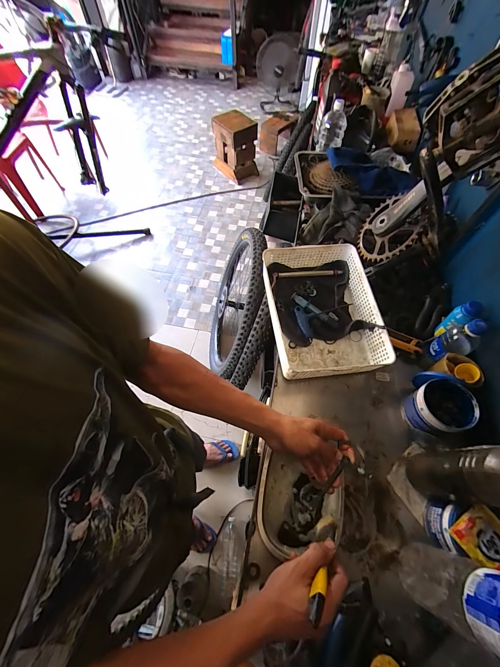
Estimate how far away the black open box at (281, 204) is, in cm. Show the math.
Endpoints: (293, 176), (276, 239)
Real size ≈ 30.1 cm
Apparent size = √((293 - 276)² + (239 - 176)²) = 65 px
Focal length ≈ 270 px
Depth = focal length · real size / apparent size = 270 · 30.1 / 65 = 125.0 cm
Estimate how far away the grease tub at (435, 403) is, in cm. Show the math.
Endpoints: (401, 408), (479, 408)
Real size ≈ 16.3 cm
Apparent size = 479 - 401 = 78 px
Depth = focal length · real size / apparent size = 270 · 16.3 / 78 = 56.4 cm
